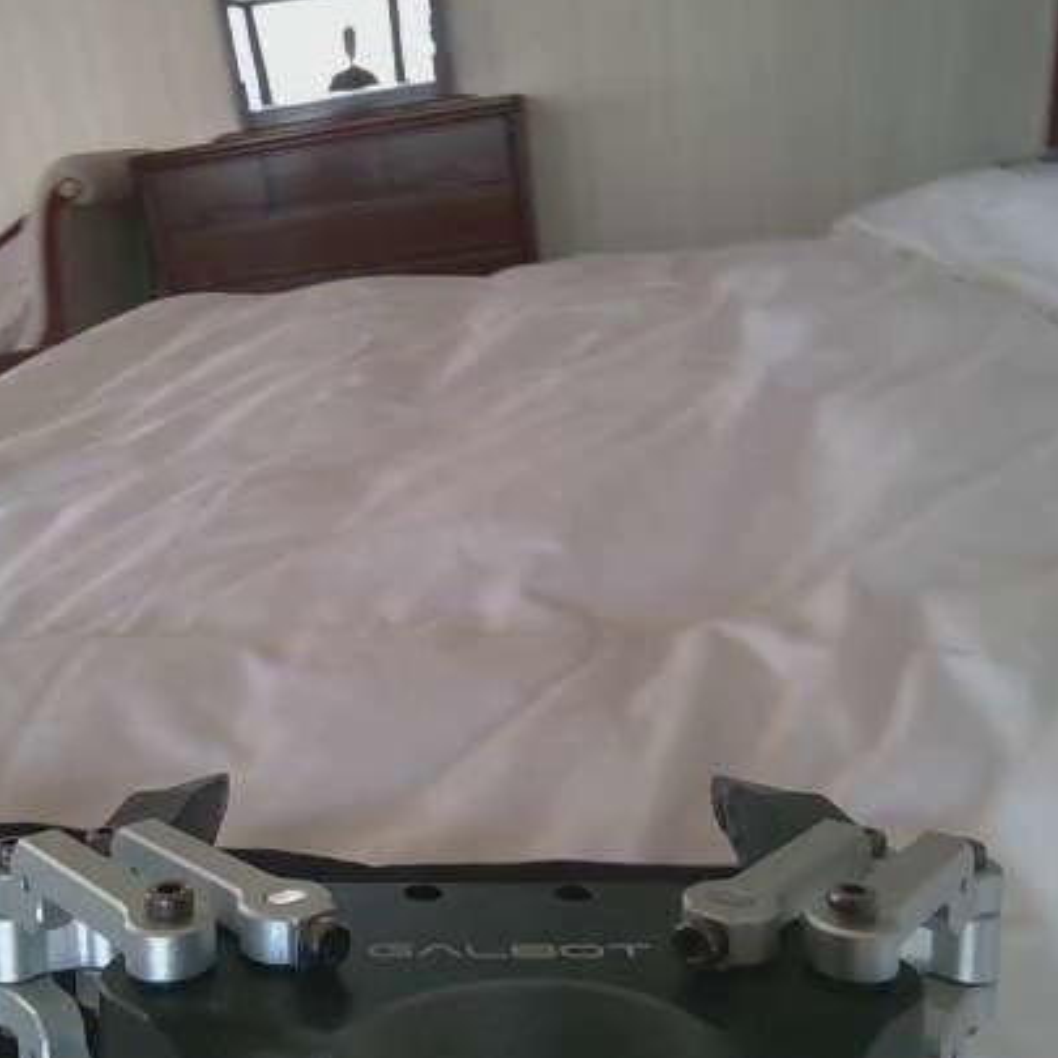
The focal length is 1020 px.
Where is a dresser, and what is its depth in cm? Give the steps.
Pixel: (411, 189)
Edges: (147, 216), (529, 179)
Apparent size = √((529 - 147)² + (216 - 179)²) = 384 px
True size ≈ 112.7 cm
Depth = focal length · true size / apparent size = 1020 · 112.7 / 384 = 299.4 cm
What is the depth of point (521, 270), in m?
1.46
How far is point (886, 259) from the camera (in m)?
1.12
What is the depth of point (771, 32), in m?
3.07
